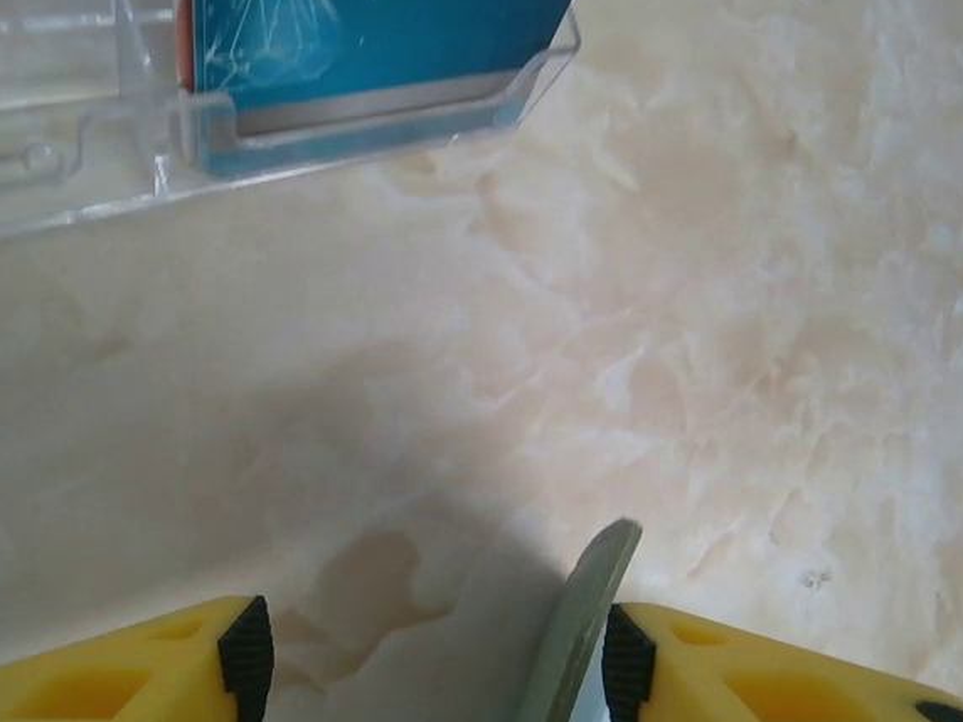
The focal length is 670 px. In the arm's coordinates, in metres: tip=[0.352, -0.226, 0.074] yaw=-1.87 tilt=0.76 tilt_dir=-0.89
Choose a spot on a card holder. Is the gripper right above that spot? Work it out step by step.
Card holder: pixel (91, 150)
Going straight down, the gripper lands at: (311, 581)
Gap right in the picture ~ -0.050 m
Gap up in the picture ~ 0.089 m
Picture right, in the arm's axes = (cos(yaw), sin(yaw)) = (cos(-1.87), sin(-1.87)) = (-0.295, -0.956)
Picture up, in the arm's axes = (-sin(yaw), cos(yaw)) = (0.956, -0.295)
Move = gap right * picture right + gap up * picture up = -0.050 * (-0.295, -0.956) + 0.089 * (0.956, -0.295) = (0.100, 0.022) m
Goal = tip + move = (0.352, -0.226) + (0.100, 0.022) = (0.452, -0.204) m
Length of the move = sqrt(0.100**2 + 0.022**2) = 0.102 m
Lined up (within 0.02 m)? 0.102 >= 0.02, so no
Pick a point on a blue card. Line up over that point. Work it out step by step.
Blue card: pixel (377, 32)
Going straight down, the gripper lands at: (311, 581)
Gap right in the picture ~ -0.001 m
Gap up in the picture ~ 0.111 m
Picture right, in the arm's axes = (cos(yaw), sin(yaw)) = (cos(-1.87), sin(-1.87)) = (-0.295, -0.956)
Picture up, in the arm's axes = (-sin(yaw), cos(yaw)) = (0.956, -0.295)
Move = gap right * picture right + gap up * picture up = -0.001 * (-0.295, -0.956) + 0.111 * (0.956, -0.295) = (0.106, -0.032) m
Goal = tip + move = (0.352, -0.226) + (0.106, -0.032) = (0.458, -0.258) m
Length of the move = sqrt(0.106**2 + (-0.032)**2) = 0.111 m
Lined up to begin with (within 0.02 m)? 0.111 >= 0.02, so no
